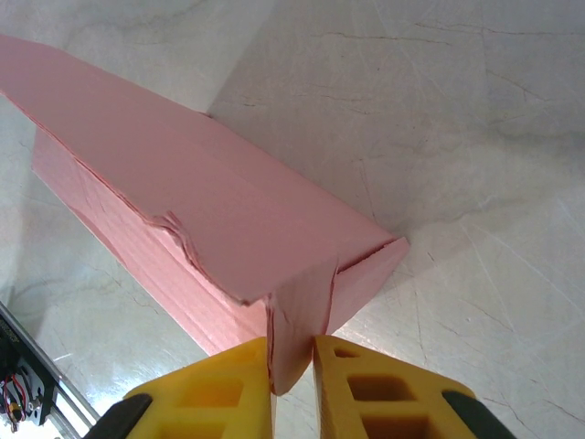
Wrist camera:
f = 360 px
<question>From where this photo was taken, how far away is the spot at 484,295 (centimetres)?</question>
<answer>16.5</answer>
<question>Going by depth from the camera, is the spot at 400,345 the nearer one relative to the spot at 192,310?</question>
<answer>No.</answer>
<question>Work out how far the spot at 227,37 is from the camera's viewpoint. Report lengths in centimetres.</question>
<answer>22.5</answer>
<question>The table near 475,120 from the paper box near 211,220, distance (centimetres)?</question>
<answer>13.8</answer>
